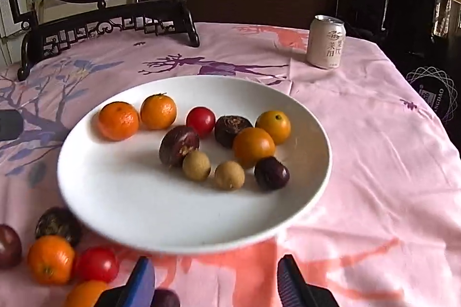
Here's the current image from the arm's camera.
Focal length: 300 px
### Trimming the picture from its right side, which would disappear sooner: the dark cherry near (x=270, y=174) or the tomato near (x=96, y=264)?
the dark cherry

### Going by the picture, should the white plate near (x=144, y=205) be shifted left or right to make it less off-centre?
right

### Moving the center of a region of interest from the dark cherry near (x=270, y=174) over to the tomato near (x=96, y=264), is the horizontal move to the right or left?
left

